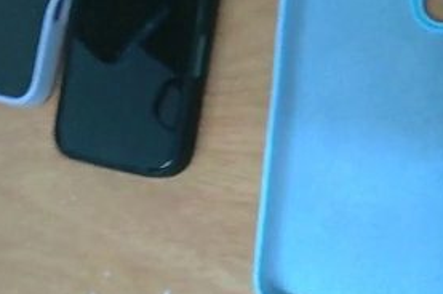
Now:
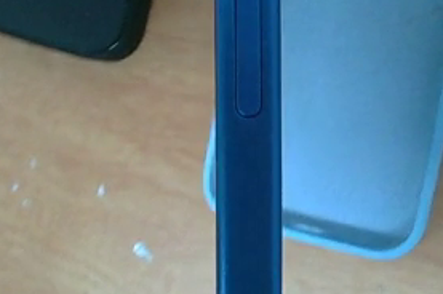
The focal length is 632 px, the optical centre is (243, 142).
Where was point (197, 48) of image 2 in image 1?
[242, 159]
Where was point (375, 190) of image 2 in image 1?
[414, 282]
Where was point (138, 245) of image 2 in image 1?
out of view
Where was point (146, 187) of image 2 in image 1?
[206, 290]
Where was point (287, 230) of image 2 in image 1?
out of view
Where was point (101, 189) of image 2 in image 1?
out of view
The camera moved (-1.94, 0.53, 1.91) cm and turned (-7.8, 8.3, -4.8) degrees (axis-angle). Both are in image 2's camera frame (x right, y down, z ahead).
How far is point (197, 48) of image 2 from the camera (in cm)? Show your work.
Same point in image 1: (242, 159)
Lens distortion: small
With the camera's turn undone = (242, 159) rotated by (7.8, -8.3, 4.8) degrees = (152, 68)
Shift in x = 152 - 197 = -45 px
Pixels from centre = 152 - 243 = -91 px
Depth = (focal length · move right - pixels from centre · move ahead) / shift = (632 · (-1.94) - (-91) · 1.91) / (-45) = (-1226.08 - (-173.81)) / (-45) = -1052.27 / (-45) = 23.4 cm
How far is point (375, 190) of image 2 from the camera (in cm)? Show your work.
Same point in image 1: (414, 282)
Lens distortion: small
With the camera's turn undone = (414, 282) rotated by (7.8, -8.3, 4.8) degrees = (308, 201)
Shift in x = 308 - 375 = -67 px
Pixels from centre = 308 - 243 = 65 px
Depth = (focal length · move right - pixels from centre · move ahead) / shift = (632 · (-1.94) - 65 · 1.91) / (-67) = (-1226.08 - 124.15) / (-67) = -1350.23 / (-67) = 20.2 cm
